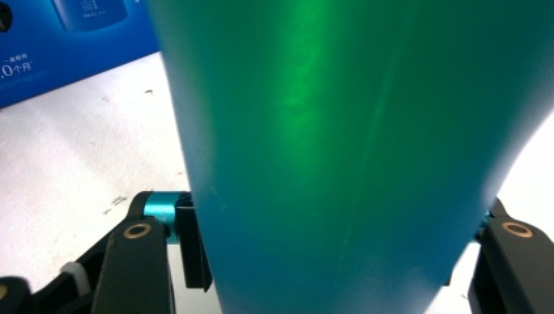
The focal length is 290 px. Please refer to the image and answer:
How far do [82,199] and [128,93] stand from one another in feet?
0.460

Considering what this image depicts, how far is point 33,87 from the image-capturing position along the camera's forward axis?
280 millimetres

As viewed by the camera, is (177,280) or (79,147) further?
(79,147)

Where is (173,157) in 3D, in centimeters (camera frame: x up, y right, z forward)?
(-0.1, -8.0, 22.0)

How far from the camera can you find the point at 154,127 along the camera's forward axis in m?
0.249

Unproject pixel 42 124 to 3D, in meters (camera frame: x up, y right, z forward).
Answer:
(0.028, -0.209, 0.252)

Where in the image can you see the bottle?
(353, 149)

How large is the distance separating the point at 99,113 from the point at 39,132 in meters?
0.049

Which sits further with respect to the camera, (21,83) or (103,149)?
(21,83)

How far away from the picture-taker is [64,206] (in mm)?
185

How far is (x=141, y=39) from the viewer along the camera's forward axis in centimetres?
34.4

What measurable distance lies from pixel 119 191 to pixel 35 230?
5.0 centimetres

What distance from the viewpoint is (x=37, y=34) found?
0.265 m

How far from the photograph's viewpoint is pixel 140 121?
0.256 meters

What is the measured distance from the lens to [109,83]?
30.8cm

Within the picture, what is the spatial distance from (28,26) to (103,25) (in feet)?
0.217

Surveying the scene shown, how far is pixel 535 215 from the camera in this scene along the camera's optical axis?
0.181m

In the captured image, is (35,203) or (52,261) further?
(35,203)
